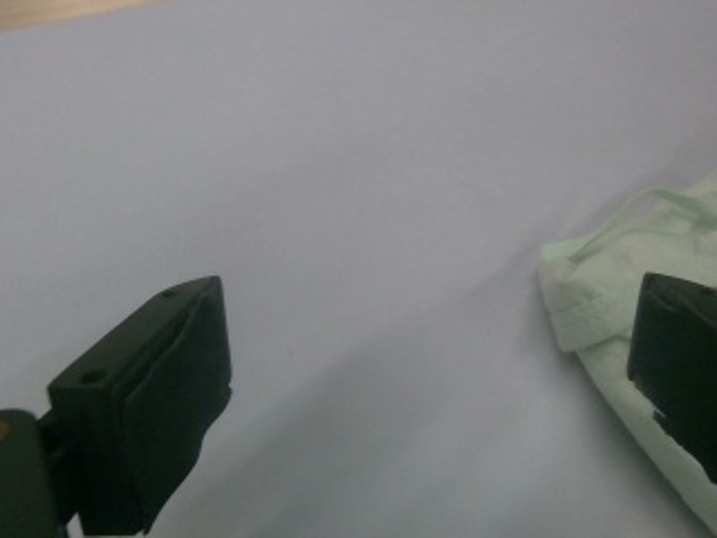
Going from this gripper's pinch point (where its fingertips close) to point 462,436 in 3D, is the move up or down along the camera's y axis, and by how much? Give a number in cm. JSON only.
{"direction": "down", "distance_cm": 3.8}

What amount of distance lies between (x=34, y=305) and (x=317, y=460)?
94mm

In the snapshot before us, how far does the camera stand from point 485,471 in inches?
5.01

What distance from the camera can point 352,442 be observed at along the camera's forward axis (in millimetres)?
130

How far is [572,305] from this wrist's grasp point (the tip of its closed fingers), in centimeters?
3.9

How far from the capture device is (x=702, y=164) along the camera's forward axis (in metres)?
0.206

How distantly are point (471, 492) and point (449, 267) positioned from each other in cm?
7.1

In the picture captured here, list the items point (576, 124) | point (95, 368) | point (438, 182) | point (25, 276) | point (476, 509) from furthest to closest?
1. point (576, 124)
2. point (438, 182)
3. point (25, 276)
4. point (476, 509)
5. point (95, 368)

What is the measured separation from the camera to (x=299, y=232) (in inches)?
6.65

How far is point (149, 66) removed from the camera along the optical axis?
0.706 feet

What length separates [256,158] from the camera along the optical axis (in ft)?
0.617

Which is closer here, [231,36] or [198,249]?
[198,249]

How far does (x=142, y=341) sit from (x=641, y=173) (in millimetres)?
204

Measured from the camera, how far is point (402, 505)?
122 millimetres

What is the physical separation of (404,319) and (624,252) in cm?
6.6

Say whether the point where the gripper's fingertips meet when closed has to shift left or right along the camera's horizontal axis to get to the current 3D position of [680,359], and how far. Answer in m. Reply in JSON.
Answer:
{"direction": "right", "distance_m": 0.033}

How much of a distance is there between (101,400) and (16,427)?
0.011 meters

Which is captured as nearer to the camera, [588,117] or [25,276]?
[25,276]

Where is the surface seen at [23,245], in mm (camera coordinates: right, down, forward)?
(-105, -7, 157)

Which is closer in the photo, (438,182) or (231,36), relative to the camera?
(438,182)

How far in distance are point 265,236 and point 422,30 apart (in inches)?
6.20

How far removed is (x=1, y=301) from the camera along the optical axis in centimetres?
14.5

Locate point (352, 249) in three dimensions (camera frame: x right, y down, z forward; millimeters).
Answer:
(-2, -6, 167)

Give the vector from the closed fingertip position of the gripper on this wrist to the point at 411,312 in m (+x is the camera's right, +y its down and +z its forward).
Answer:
(0.002, 0.006, 0.041)

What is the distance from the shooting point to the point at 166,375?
7.5 centimetres

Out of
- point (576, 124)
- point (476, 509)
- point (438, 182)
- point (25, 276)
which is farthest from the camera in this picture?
point (576, 124)

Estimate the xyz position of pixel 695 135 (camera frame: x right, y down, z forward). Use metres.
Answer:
(0.159, -0.063, 0.220)
